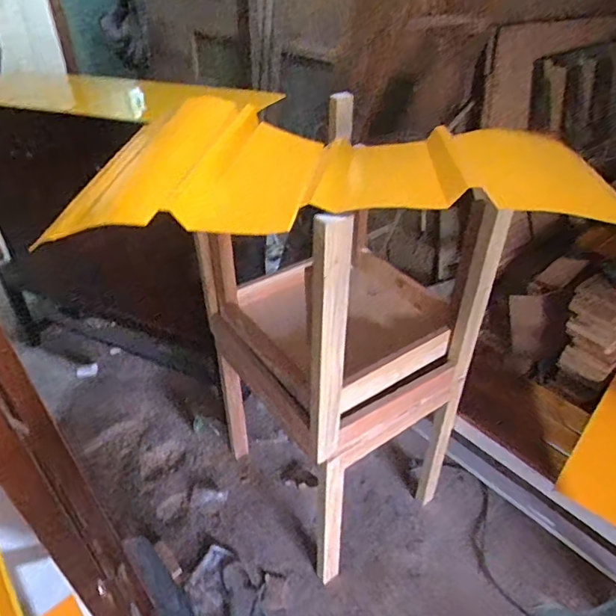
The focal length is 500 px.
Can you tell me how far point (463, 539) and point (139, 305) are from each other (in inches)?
65.13

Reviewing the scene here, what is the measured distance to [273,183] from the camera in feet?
4.330

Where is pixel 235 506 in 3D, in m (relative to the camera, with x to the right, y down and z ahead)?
(-0.262, 0.713, 1.797)

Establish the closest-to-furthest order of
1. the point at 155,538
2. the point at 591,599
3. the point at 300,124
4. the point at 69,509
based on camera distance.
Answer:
the point at 69,509, the point at 591,599, the point at 155,538, the point at 300,124

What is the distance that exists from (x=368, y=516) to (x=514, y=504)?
49.2cm

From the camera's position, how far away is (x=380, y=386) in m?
1.321

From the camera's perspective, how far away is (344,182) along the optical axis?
4.155ft

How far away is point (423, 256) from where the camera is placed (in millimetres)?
2088

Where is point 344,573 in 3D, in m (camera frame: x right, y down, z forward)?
(0.115, 0.843, 1.592)

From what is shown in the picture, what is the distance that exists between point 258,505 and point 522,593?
0.898 meters

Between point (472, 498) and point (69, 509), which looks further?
point (472, 498)

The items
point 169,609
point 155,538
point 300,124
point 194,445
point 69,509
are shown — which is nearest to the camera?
point 169,609

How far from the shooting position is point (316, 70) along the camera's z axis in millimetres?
1957

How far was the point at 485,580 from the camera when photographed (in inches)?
62.73

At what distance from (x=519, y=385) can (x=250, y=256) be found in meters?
1.328

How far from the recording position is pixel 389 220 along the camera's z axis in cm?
212.5

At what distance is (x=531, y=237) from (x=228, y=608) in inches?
61.12

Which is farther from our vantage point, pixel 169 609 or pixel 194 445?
pixel 194 445

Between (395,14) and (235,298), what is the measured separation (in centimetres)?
85.3

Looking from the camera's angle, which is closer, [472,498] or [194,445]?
[472,498]

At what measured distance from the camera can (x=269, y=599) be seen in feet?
5.110

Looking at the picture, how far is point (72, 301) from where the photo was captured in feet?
8.209

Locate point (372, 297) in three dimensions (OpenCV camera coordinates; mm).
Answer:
(218, -37, 1686)
